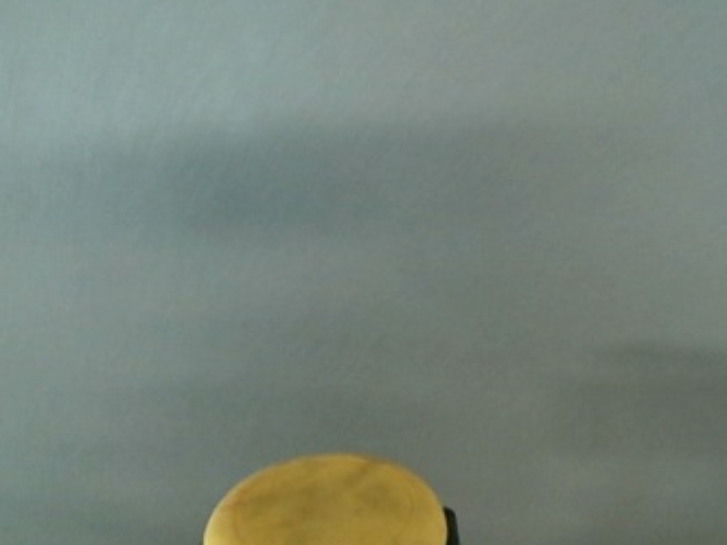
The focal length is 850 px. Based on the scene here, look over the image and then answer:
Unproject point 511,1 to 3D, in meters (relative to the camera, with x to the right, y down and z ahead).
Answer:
(0.039, -0.072, 0.222)

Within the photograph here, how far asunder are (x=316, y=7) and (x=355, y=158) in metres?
0.044

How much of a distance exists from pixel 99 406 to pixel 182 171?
0.296ft

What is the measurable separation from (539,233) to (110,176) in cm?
13.8

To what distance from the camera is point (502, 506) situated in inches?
9.98

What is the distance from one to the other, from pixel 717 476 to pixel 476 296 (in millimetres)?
82

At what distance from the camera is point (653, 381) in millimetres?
231

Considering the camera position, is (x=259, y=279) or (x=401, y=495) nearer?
(x=401, y=495)

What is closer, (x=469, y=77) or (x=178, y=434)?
(x=469, y=77)

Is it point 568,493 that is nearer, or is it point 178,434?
point 568,493

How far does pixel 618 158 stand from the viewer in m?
0.221

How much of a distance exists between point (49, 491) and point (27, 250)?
3.50 inches

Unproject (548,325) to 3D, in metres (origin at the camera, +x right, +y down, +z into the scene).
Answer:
(0.052, 0.015, 0.237)

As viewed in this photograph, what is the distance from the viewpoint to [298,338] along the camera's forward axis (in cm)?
26.5

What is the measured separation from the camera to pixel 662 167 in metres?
0.218

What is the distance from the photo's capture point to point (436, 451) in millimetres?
257

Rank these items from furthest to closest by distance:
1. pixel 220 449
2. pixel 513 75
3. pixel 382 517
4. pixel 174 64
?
1. pixel 220 449
2. pixel 174 64
3. pixel 513 75
4. pixel 382 517

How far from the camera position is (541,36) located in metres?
0.221

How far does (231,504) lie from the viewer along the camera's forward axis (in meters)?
0.145

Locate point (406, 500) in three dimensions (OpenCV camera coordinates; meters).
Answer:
(0.007, 0.038, 0.142)

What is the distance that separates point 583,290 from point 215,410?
0.413 feet

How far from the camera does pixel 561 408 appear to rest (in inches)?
9.48

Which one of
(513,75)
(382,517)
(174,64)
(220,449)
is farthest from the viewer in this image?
(220,449)
